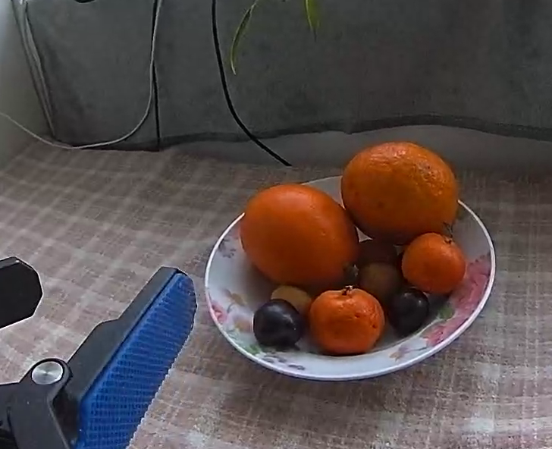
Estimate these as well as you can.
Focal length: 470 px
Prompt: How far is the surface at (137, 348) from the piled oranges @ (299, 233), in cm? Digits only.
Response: 19

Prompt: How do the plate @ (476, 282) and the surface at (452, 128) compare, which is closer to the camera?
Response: plate @ (476, 282)

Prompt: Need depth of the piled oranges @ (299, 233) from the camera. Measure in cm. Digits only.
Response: 28

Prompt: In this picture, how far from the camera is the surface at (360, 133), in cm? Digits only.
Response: 42

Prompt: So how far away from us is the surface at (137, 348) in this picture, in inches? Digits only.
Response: 4

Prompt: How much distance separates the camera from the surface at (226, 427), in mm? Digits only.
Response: 243

